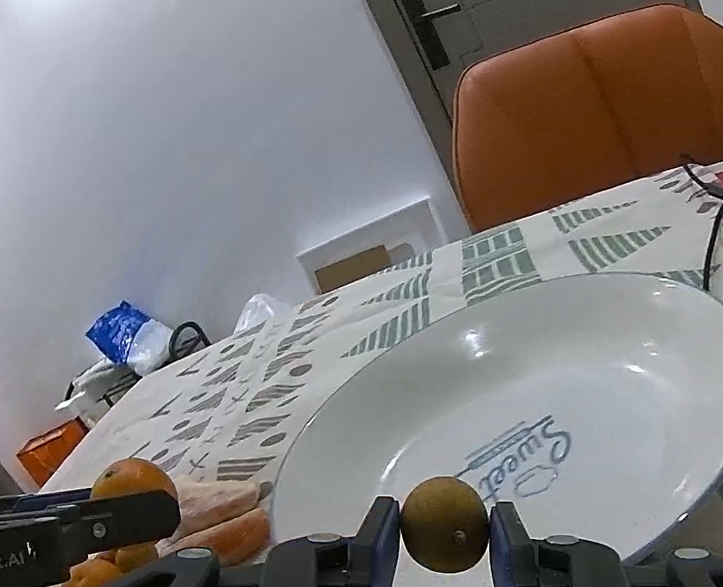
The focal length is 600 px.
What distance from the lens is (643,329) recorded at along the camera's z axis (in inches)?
9.79

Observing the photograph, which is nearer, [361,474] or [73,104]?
[361,474]

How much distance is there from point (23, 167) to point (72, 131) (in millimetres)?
286

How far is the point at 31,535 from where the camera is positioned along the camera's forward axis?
0.443 ft

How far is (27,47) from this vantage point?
5.919 ft

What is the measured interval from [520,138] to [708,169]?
11.86 inches

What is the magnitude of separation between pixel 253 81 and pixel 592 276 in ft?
5.424

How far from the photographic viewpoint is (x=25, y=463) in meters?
2.426

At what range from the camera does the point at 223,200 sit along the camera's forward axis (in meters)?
1.903

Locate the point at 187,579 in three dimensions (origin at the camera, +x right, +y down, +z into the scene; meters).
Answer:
(-0.027, 0.041, 0.078)

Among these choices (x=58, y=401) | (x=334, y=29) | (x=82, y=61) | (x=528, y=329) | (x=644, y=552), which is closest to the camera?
(x=644, y=552)

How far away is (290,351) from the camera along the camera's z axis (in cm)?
50.9

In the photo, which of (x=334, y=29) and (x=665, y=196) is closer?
(x=665, y=196)

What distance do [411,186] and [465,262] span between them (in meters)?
1.310

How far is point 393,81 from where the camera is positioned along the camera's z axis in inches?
65.50

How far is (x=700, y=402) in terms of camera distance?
194mm

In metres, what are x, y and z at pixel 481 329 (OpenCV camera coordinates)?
(0.064, 0.019, 0.313)

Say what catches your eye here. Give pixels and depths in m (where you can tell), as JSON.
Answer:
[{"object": "orange", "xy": [132, 482]}, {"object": "plate", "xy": [592, 337], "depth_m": 0.273}, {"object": "small brown round fruit", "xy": [444, 522], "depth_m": 0.122}, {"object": "black cable", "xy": [712, 239]}]
